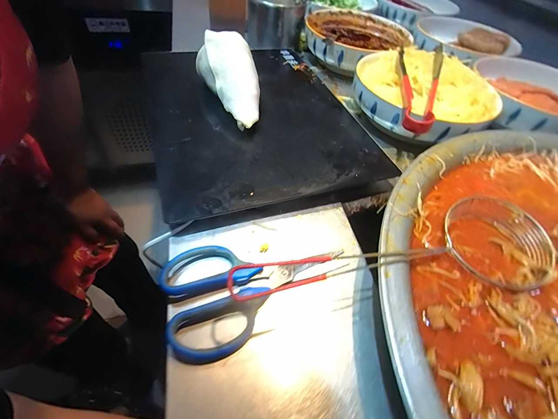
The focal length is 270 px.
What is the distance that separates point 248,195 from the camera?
1.016 feet

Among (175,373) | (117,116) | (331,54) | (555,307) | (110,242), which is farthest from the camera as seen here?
(117,116)

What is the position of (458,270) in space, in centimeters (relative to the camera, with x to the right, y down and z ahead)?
(16.9, 5.7, 25.9)

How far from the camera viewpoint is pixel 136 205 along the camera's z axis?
119.0 centimetres

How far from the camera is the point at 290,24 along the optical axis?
59.7 cm

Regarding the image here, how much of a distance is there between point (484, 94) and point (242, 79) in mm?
367

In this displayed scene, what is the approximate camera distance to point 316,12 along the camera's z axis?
0.626 meters

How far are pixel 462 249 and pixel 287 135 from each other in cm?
25.5

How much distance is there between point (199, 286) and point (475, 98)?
47.4cm

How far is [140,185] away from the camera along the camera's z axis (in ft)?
3.968

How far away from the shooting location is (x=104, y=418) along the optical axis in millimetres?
274

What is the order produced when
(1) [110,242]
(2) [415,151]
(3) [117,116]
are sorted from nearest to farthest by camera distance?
(2) [415,151], (1) [110,242], (3) [117,116]

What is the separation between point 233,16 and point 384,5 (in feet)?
1.613

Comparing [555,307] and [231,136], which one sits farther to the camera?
[231,136]

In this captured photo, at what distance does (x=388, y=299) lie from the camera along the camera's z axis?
218mm

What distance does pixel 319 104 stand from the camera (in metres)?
0.455

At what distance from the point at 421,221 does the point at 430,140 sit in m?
0.192

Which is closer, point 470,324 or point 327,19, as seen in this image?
point 470,324

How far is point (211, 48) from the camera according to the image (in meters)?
0.390

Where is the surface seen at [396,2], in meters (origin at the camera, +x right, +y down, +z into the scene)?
(0.323, -0.570, 0.755)

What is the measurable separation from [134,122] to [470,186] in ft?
3.580

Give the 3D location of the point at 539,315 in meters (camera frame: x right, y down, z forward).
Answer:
(0.227, 0.092, 0.239)

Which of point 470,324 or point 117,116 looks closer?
point 470,324
